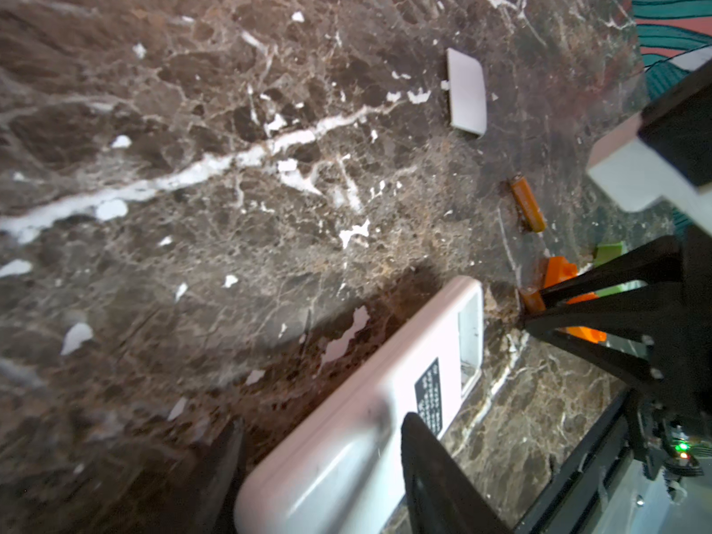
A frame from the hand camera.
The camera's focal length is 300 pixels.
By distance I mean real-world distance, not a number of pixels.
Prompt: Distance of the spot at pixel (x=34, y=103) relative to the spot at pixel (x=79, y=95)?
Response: 1 cm

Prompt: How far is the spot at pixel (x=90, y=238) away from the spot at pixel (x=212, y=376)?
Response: 5 cm

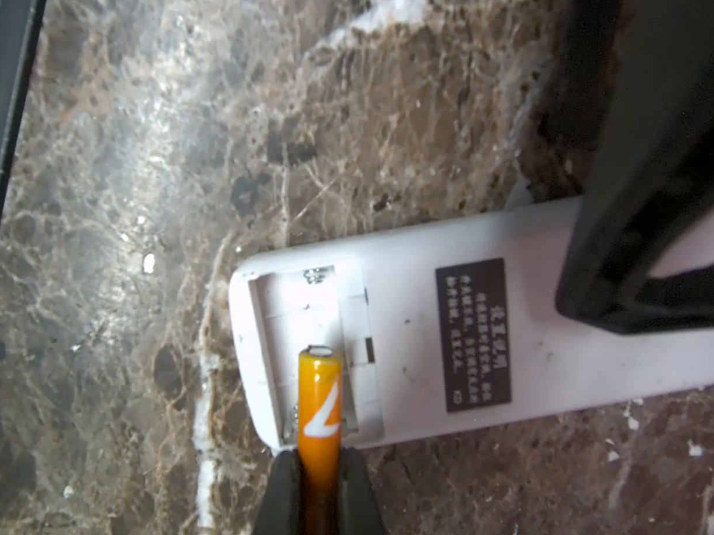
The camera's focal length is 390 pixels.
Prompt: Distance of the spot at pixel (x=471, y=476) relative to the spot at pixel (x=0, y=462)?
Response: 15 cm

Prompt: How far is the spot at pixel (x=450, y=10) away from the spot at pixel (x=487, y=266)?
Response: 6 cm

